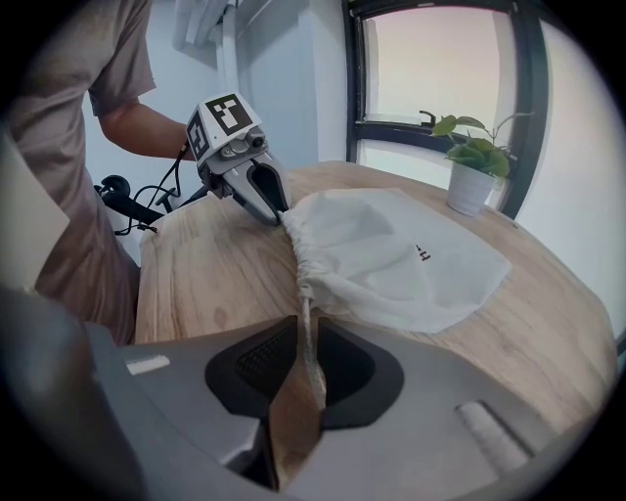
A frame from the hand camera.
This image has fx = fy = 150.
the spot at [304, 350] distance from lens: 10.4 cm
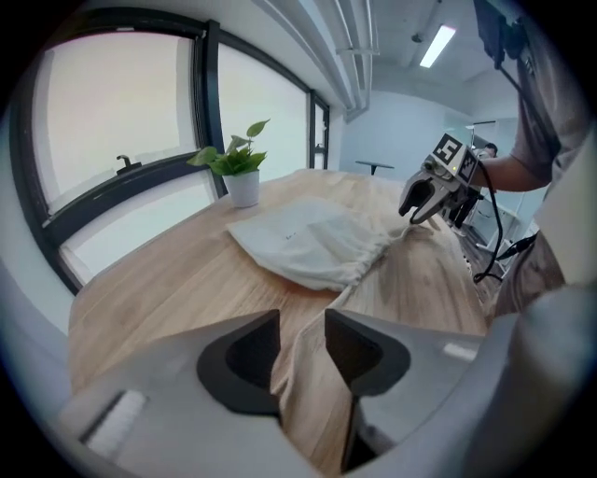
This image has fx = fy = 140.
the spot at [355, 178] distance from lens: 74.7 cm
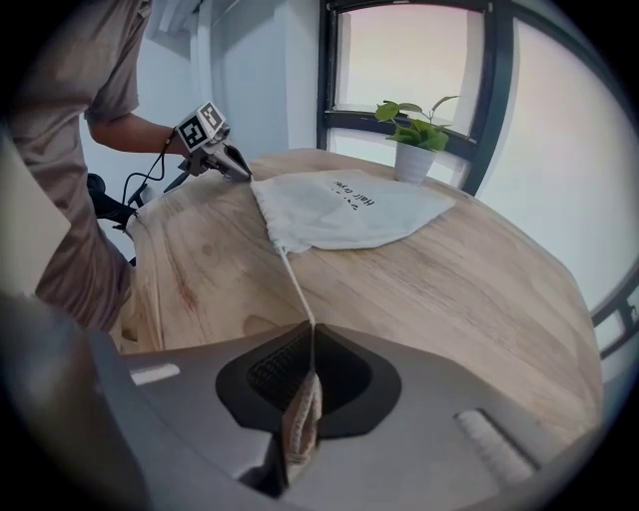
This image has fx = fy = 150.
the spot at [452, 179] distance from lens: 59.0 cm
